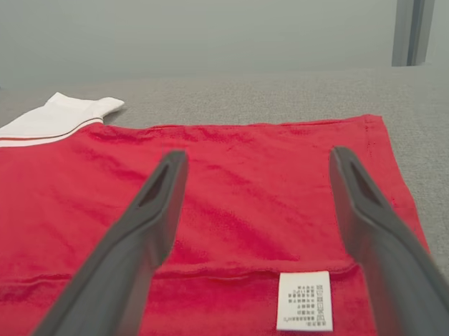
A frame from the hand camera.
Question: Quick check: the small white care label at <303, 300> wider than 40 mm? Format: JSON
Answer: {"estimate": false}

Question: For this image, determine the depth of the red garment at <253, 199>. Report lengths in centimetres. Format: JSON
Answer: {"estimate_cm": 24.5}

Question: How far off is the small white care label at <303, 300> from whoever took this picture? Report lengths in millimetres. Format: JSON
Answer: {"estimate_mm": 175}

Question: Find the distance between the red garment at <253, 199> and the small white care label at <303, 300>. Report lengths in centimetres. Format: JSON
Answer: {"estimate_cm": 8.2}

